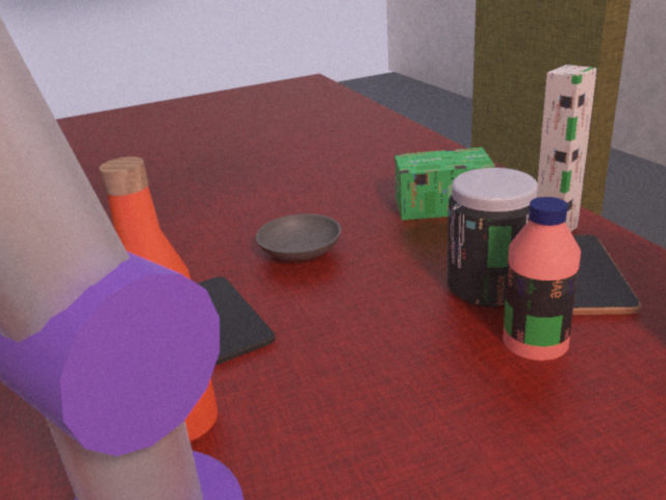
### depth from camera for the bowl seen at column 299, row 236
[A] 32.0in
[B] 60.5in
[C] 16.9in
[D] 9.0in
A

### Distance of the box seen at column 432, row 179 from camera < 50in?
[A] Yes
[B] No
A

### The spot at pixel column 334, row 119: how much farther than the bottle seen at column 541, row 282?
[A] 59.7in
[B] 29.4in
B

### Relative to the camera, is the jar seen at column 485, row 231 farther off than the spot at pixel column 164, row 414?
[A] No
[B] Yes
B

